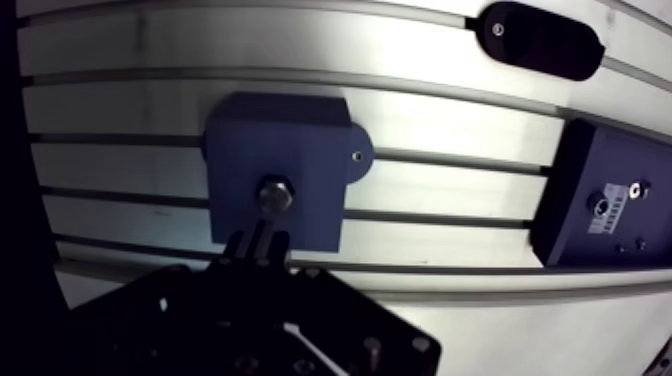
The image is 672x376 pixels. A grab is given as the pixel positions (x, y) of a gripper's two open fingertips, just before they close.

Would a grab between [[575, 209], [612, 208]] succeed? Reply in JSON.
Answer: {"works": true}

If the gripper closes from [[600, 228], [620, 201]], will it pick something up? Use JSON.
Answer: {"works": false, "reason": "misses"}

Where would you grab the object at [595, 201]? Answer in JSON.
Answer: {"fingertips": [[583, 221], [608, 182]]}

